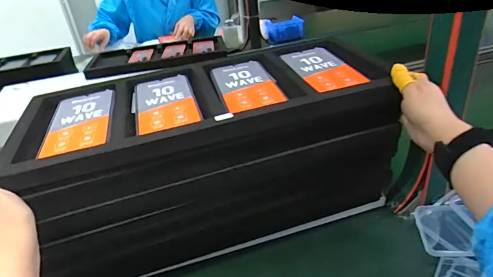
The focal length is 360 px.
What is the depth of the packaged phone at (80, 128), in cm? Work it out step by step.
Opposite edges: (36, 158), (114, 91)
Actual size across the view ~ 13.2 cm
Apparent size = sqrt((114 - 36)**2 + (158 - 91)**2) = 103 px
Distance from the camera = focal length * actual size / apparent size = 360 * 13.2 / 103 = 46.1 cm
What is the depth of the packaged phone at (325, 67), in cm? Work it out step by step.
Opposite edges: (280, 56), (369, 81)
Actual size across the view ~ 13.3 cm
Apparent size = sqrt((369 - 280)**2 + (81 - 56)**2) = 92 px
Distance from the camera = focal length * actual size / apparent size = 360 * 13.3 / 92 = 52.0 cm
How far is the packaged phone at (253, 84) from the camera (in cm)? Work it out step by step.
Opposite edges: (210, 71), (287, 99)
Actual size across the view ~ 11.4 cm
Apparent size = sqrt((287 - 210)**2 + (99 - 71)**2) = 82 px
Distance from the camera = focal length * actual size / apparent size = 360 * 11.4 / 82 = 50.0 cm
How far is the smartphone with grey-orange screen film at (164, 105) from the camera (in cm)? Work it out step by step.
Opposite edges: (134, 112), (195, 99)
Actual size across the view ~ 8.3 cm
Apparent size = sqrt((195 - 134)**2 + (112 - 99)**2) = 62 px
Distance from the camera = focal length * actual size / apparent size = 360 * 8.3 / 62 = 48.2 cm
